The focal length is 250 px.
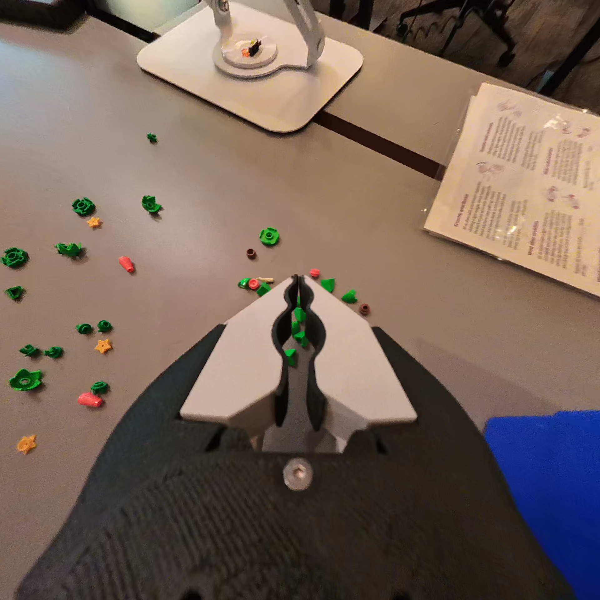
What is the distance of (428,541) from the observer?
4.2cm

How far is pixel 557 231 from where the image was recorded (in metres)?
0.21

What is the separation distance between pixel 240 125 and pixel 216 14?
6.45 inches

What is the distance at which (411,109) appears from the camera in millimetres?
265

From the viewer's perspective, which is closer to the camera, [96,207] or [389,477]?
[389,477]

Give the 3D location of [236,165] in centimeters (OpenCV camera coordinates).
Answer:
(-6.0, -12.7, 23.7)

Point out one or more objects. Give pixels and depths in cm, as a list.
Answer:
- instruction sheet (526,182): 22.8 cm
- blue bin (548,480): 10.3 cm

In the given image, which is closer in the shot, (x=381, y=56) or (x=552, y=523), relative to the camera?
(x=552, y=523)

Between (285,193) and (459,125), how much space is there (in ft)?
0.64

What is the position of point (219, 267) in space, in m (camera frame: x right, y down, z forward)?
(-0.063, -0.026, 0.199)

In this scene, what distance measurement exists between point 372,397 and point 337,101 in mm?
313

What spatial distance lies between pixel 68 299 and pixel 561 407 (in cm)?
35.1

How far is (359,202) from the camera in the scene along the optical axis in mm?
222

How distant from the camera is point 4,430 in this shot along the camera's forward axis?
157 millimetres

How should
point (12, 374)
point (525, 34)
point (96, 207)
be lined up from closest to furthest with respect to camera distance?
point (12, 374) → point (96, 207) → point (525, 34)

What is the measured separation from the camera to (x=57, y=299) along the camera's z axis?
189mm

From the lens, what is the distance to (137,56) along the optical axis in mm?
287

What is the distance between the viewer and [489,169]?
0.23m
